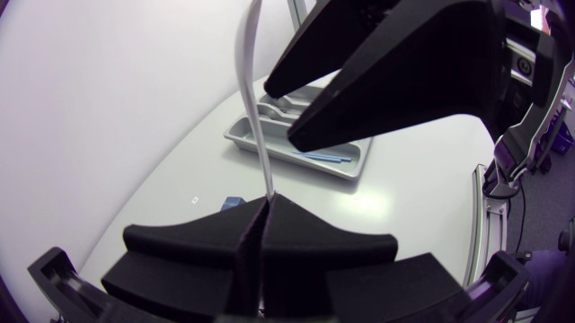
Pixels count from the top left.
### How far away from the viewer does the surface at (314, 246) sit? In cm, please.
~3.8cm

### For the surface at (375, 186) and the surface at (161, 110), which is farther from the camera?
the surface at (161, 110)

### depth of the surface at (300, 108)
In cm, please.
~60.7cm

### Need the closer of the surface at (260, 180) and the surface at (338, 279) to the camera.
the surface at (338, 279)

